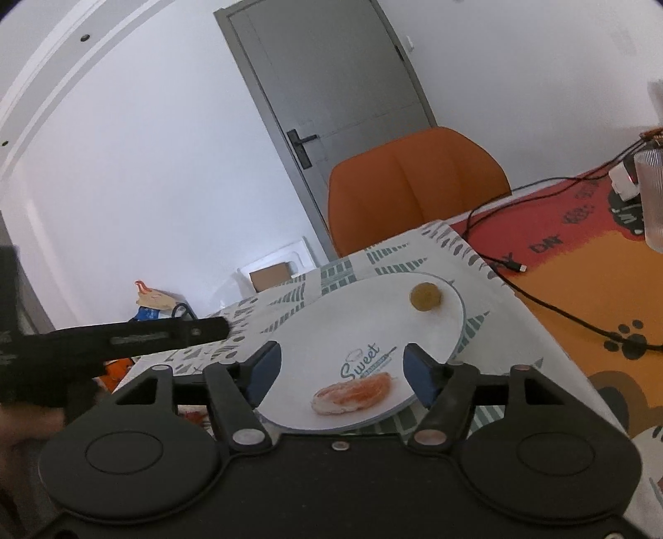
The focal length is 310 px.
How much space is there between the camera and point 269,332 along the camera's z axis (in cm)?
41.6

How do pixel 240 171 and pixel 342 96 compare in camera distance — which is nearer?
pixel 342 96

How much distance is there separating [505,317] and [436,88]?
1.486m

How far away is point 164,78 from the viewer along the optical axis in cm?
137.3

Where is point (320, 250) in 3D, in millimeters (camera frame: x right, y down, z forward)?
(-114, -135, 1806)

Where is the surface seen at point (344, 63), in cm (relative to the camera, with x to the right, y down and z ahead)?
(2.2, -115.0, 141.9)

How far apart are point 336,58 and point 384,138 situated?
542 mm

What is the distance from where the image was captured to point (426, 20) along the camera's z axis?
966mm

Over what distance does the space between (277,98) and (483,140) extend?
1089 millimetres

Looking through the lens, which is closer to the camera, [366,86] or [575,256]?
[575,256]

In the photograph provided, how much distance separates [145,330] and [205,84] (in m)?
1.821

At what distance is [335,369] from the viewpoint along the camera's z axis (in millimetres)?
286

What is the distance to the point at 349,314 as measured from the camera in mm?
338

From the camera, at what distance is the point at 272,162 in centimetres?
161.4

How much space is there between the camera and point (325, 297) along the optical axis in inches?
14.09

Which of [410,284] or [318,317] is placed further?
[318,317]

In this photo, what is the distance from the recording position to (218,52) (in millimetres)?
1349
